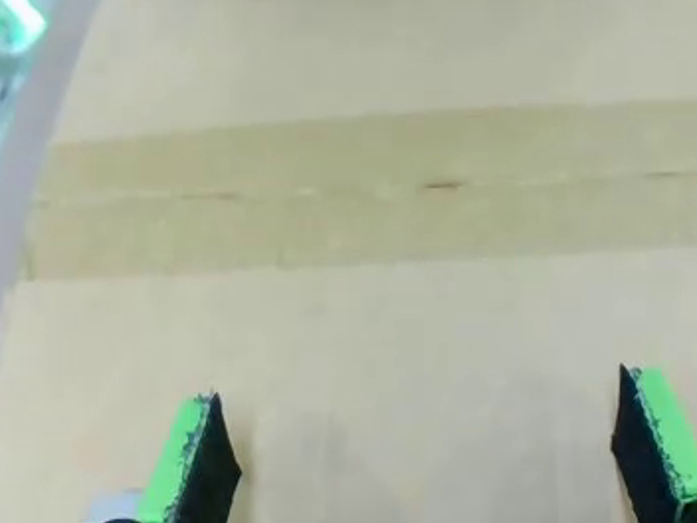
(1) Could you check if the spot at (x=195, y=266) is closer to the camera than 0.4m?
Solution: Yes.
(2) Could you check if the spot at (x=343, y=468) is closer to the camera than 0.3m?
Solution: Yes.
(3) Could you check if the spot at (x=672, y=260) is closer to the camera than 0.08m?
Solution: No.
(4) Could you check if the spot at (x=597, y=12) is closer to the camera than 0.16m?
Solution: No.
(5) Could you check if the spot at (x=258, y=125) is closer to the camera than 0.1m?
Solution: No.
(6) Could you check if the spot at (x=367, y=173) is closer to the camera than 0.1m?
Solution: No.
